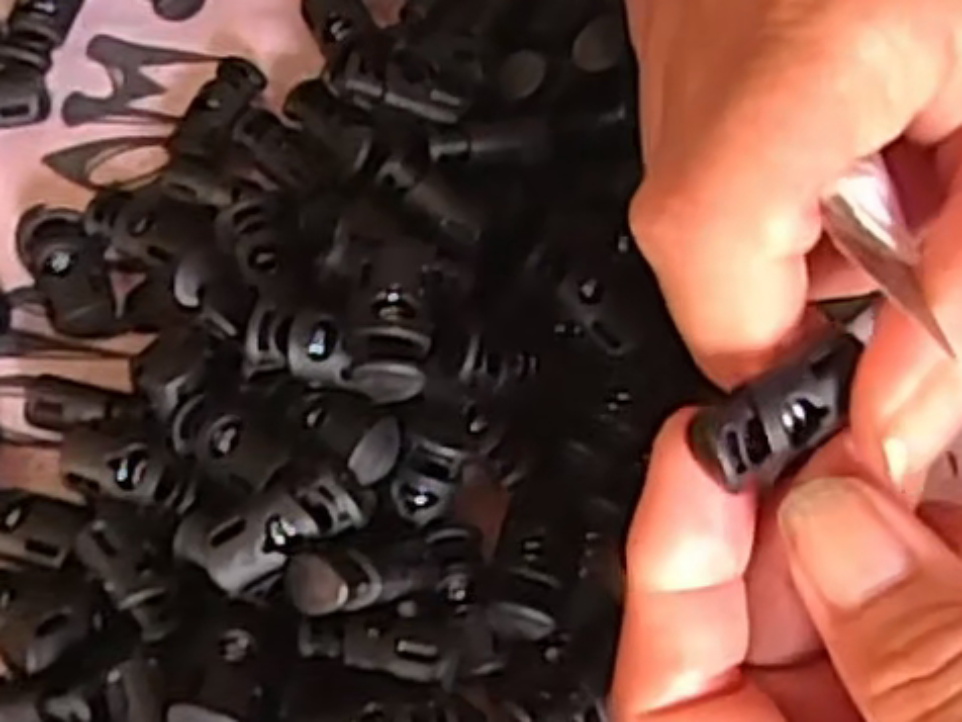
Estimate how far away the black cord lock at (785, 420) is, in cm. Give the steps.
Endpoints: (691, 453), (862, 349)
Real size ≈ 2.8 cm
Apparent size = √((862 − 691)² + (453 − 349)²) = 200 px
Focal length ≈ 1350 px
Distance = focal length × real size ÷ apparent size = 1350 × 2.8 ÷ 200 = 18.9 cm
